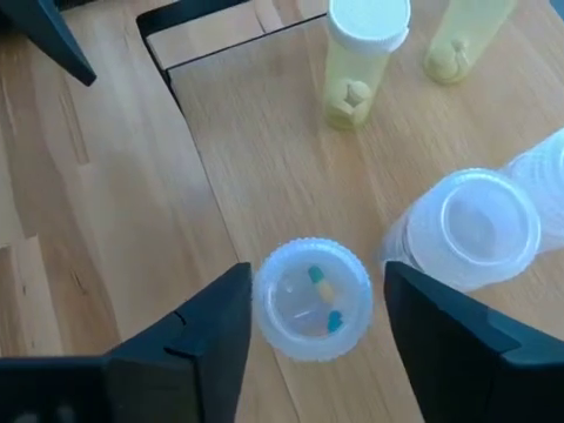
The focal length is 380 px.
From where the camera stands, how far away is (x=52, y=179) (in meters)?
0.333

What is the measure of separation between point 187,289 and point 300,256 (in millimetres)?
220

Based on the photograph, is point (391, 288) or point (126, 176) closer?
point (391, 288)

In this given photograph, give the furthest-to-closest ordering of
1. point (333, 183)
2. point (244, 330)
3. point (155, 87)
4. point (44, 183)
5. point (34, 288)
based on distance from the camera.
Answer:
point (155, 87) > point (44, 183) > point (34, 288) > point (333, 183) > point (244, 330)

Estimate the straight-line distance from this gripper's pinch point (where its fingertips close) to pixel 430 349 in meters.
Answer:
0.037

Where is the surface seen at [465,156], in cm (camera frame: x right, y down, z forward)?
(8.5, -2.5, 17.4)

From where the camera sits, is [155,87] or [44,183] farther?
[155,87]

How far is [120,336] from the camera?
294 millimetres

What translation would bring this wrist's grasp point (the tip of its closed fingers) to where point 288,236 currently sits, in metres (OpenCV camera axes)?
(-0.010, -0.008, 0.054)

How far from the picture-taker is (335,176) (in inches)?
6.77

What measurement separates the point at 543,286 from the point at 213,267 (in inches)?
8.83

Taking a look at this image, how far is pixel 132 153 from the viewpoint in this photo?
0.338 metres

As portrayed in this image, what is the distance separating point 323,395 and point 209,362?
0.319 feet

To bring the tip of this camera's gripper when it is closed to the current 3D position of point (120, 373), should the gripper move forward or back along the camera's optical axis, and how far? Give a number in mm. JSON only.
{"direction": "back", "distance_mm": 72}

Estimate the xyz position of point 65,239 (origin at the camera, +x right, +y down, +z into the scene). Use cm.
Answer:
(-18.0, 2.3, 31.7)

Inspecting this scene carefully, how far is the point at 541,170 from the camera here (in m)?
0.112

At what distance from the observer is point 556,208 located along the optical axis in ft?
0.368

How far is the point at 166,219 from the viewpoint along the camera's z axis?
32.0 cm

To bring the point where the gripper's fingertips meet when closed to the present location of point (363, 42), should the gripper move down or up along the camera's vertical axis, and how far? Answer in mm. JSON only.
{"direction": "up", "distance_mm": 73}

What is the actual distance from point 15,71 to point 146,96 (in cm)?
13.3

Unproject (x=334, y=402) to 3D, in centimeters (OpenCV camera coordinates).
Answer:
(2.0, 7.3, 14.5)

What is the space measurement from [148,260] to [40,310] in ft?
0.299

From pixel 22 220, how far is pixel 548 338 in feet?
1.214

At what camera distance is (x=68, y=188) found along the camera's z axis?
33.0cm

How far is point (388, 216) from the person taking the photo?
168 millimetres

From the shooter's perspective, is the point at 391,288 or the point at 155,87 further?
the point at 155,87

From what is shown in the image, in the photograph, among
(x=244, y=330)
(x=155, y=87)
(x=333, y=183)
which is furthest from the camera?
(x=155, y=87)
